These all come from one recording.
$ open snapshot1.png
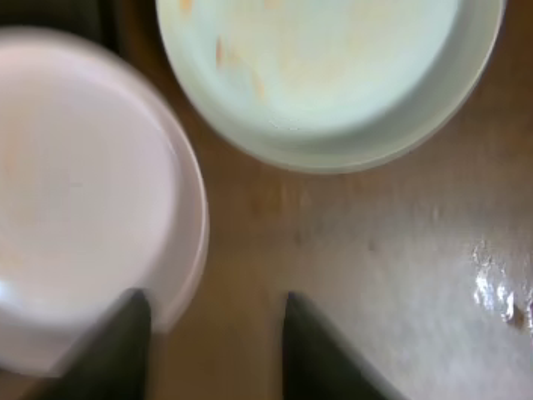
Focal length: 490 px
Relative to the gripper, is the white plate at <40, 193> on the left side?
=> yes
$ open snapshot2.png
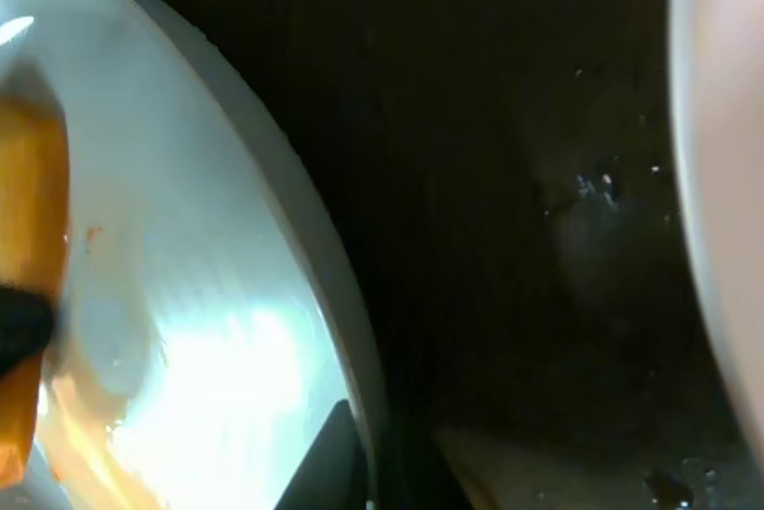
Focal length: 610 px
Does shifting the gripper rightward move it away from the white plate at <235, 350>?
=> yes
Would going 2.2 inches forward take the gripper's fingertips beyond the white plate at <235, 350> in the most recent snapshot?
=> yes
